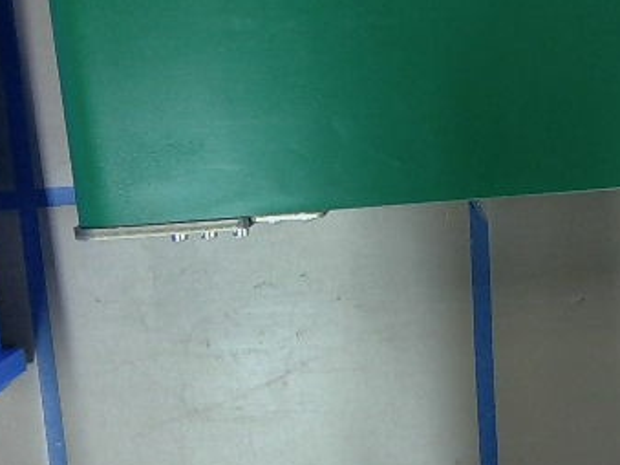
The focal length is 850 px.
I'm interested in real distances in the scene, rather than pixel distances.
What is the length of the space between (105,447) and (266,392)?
0.10 metres

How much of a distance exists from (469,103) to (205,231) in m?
0.13

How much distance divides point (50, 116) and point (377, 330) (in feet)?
0.68

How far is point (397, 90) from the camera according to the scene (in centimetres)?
37.5

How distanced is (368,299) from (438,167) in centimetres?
11.0

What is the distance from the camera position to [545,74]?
0.37 meters

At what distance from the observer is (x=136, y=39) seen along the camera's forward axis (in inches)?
15.14

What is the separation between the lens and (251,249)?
0.47 m

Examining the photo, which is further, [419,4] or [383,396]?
[383,396]

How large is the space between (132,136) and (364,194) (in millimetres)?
107

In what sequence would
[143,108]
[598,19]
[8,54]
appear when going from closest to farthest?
[598,19] → [143,108] → [8,54]

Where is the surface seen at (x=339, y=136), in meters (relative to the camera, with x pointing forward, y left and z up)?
(0.381, -0.013, 0.043)

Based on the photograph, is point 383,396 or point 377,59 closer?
point 377,59

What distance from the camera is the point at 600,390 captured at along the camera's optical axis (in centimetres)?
45.6

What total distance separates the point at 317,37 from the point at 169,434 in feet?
0.79

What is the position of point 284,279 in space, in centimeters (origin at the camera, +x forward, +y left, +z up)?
(46.5, 1.3, -2.5)

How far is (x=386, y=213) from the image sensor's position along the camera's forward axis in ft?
1.49

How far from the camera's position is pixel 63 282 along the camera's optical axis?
47.9 centimetres

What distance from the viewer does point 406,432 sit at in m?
0.47

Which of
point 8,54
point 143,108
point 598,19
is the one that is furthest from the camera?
point 8,54

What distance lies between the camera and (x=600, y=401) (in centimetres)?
45.7

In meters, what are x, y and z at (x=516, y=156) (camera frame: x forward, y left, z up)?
(0.372, -0.092, 0.034)
